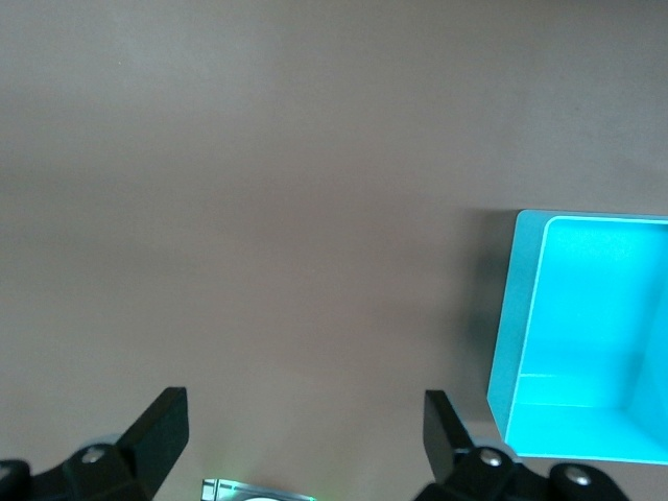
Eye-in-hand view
Operator: Relative to the hand, does the box at x=523, y=344 fall on the left or right?
Robot: right
Operator: How far ahead along the tool axis is the box at x=523, y=344 from the TCP?
Robot: About 0.313 m along the axis.
